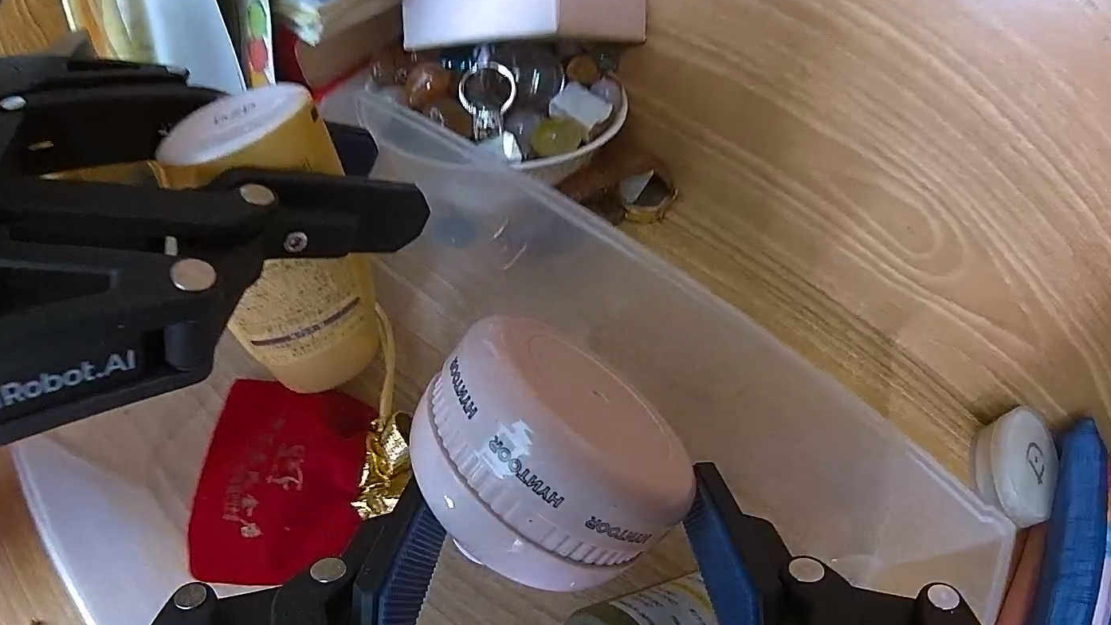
If the red pouch were picked up and set down at the pale pink lid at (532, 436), it would have traveled across the image to the right.
Pushing the red pouch to the pale pink lid moves it, in depth from the camera, closer
